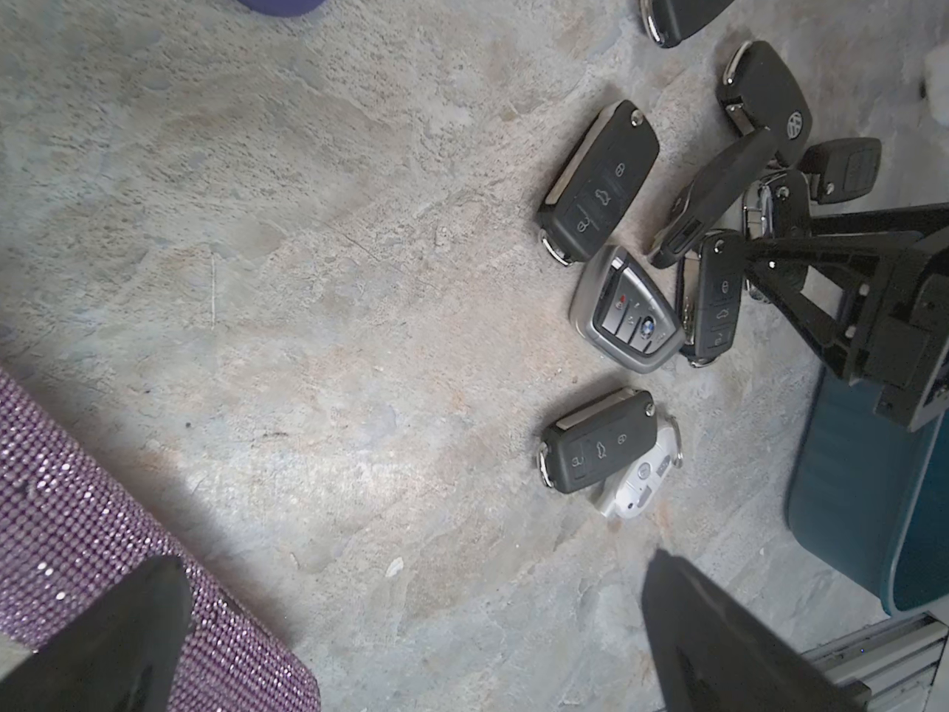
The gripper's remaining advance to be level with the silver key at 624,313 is 13.7 cm.
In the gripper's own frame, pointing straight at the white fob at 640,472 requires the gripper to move down.
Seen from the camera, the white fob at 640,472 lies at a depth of 25.8 cm.
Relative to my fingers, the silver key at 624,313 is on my right.
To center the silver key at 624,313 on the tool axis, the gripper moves 9.5 cm right and 2.4 cm down.
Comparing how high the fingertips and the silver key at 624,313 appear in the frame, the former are lower.
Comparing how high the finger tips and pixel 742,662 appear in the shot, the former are higher.
